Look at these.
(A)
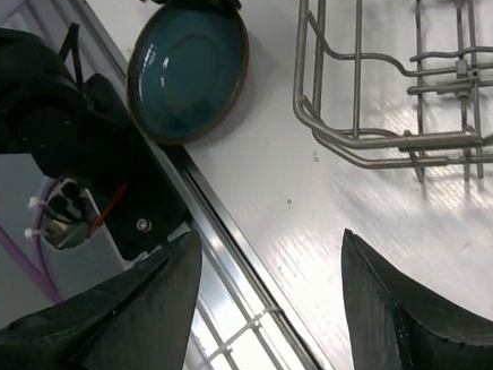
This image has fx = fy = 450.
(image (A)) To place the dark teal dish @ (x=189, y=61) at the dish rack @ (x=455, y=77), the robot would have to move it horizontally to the right in the image.
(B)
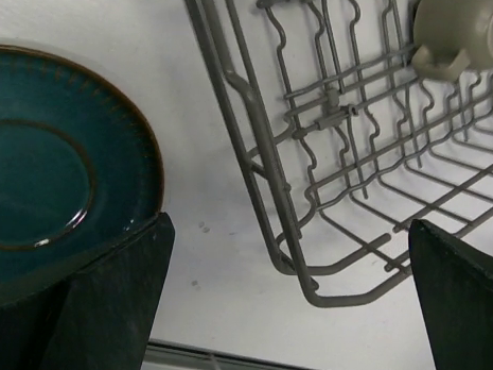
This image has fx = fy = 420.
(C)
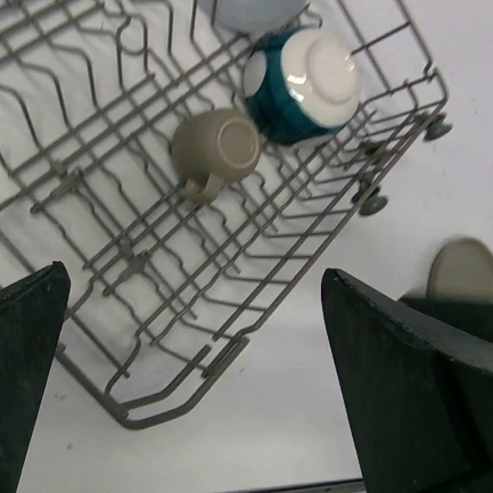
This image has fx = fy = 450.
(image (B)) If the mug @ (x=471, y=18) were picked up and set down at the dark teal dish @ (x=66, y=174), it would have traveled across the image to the left.
